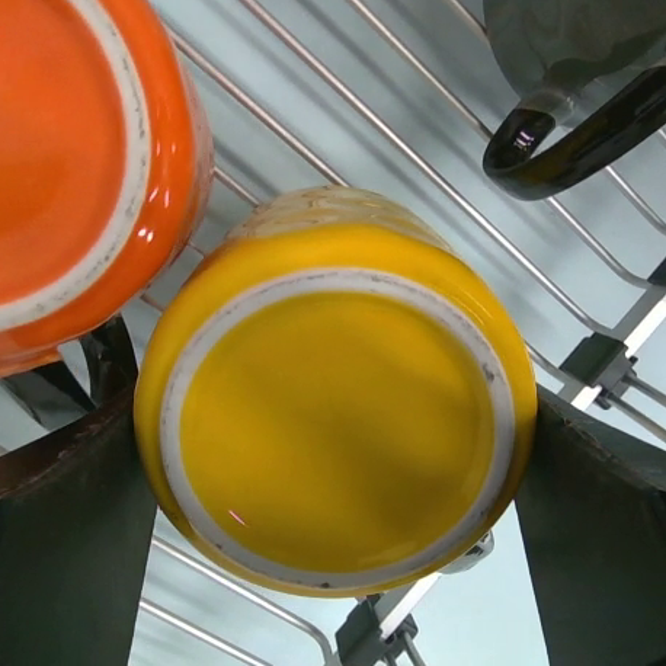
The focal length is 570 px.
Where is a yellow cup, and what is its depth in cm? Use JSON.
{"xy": [338, 393], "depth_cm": 11.2}
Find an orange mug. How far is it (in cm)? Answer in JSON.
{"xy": [47, 149], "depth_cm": 9.8}
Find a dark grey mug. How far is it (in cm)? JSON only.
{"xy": [610, 54], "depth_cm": 14.0}
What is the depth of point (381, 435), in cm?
11.5
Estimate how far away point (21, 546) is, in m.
0.081
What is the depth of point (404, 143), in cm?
21.6
